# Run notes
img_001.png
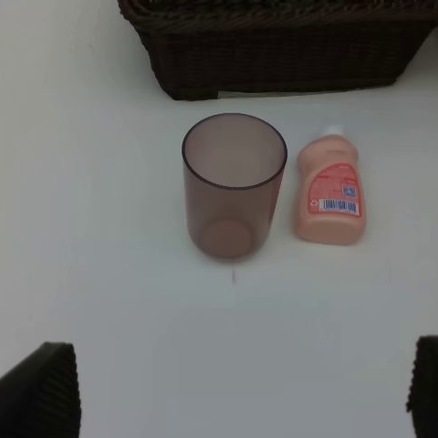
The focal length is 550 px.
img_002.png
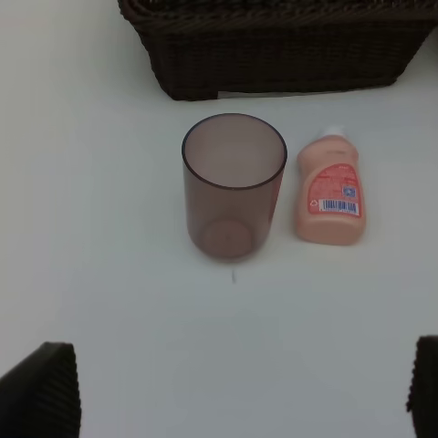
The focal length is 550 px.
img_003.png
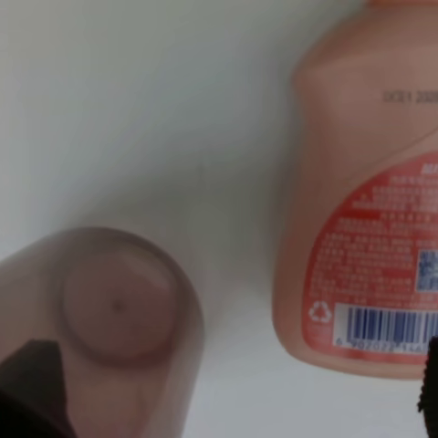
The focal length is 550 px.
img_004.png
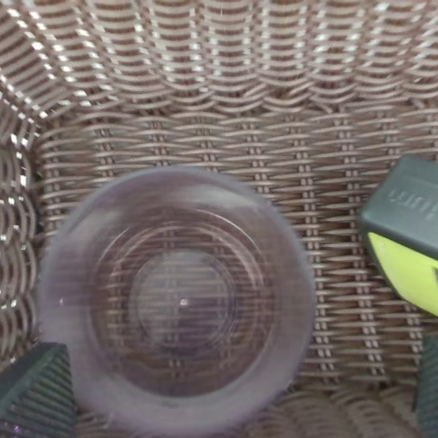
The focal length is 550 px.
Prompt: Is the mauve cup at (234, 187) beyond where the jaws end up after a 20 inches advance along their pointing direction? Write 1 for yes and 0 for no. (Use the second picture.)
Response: 0

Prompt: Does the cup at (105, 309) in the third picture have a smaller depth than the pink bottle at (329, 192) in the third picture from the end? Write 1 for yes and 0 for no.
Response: 1

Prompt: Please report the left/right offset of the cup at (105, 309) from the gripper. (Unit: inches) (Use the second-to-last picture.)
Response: left: 1.7 inches

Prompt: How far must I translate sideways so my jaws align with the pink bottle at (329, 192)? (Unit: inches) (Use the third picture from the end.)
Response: right: 3.0 inches

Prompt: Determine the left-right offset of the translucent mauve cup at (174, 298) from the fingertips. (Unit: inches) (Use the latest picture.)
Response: left: 1.0 inches

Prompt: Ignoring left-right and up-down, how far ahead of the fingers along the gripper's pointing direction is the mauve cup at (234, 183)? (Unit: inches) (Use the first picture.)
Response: about 9.8 inches

